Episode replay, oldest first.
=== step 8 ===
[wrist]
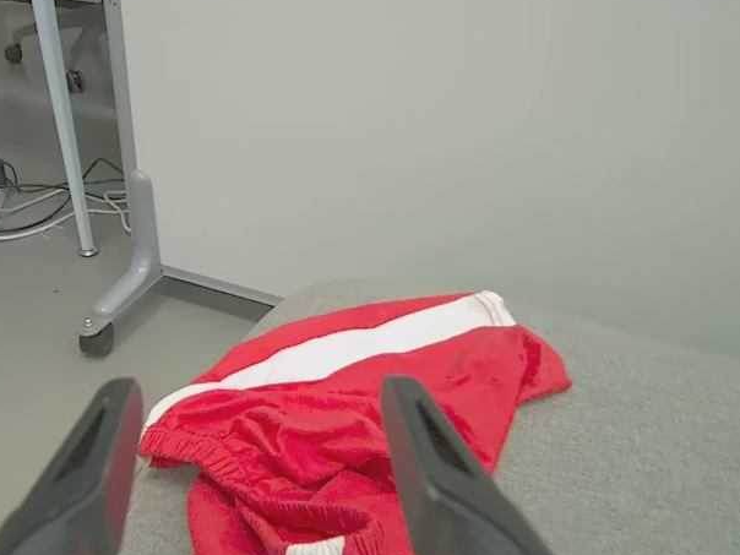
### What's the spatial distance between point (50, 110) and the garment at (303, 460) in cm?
My estimate is 202.6 cm.

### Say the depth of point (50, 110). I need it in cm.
The camera is 192.9 cm from point (50, 110).

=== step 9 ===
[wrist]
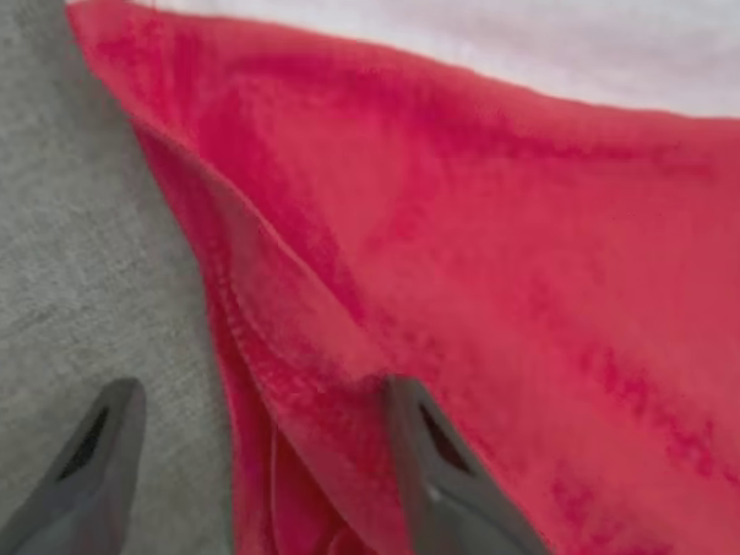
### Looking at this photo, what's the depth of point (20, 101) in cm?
Depth: 9.4 cm.

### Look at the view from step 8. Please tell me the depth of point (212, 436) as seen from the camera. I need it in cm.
That's 31.5 cm.

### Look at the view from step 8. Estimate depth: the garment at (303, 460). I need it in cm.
Roughly 30.7 cm.

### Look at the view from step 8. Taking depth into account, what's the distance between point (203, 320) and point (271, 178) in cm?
Close to 31.1 cm.

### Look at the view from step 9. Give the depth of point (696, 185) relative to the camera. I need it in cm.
About 16.6 cm from the camera.

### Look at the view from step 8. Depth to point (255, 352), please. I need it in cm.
The depth is 42.5 cm.

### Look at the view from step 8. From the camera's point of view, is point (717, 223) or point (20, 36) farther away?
Looks like point (20, 36).

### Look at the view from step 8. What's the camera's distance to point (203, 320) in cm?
Around 105.2 cm.

